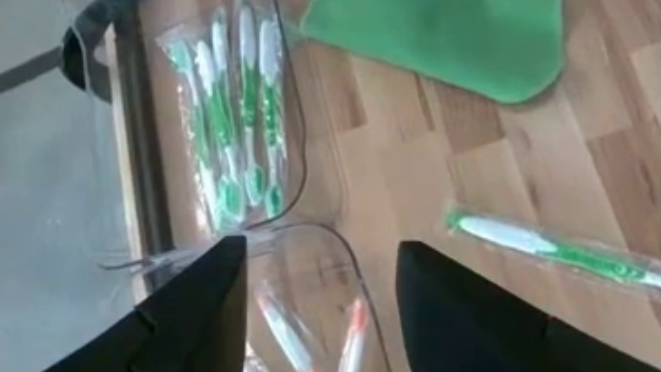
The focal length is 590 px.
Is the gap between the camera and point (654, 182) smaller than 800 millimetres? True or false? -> true
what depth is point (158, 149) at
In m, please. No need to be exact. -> 0.50 metres
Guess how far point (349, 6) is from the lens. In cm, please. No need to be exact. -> 46 centimetres
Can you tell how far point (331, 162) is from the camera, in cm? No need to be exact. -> 45 centimetres
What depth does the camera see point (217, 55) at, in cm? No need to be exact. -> 49 centimetres
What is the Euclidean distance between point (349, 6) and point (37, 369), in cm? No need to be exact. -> 145 centimetres
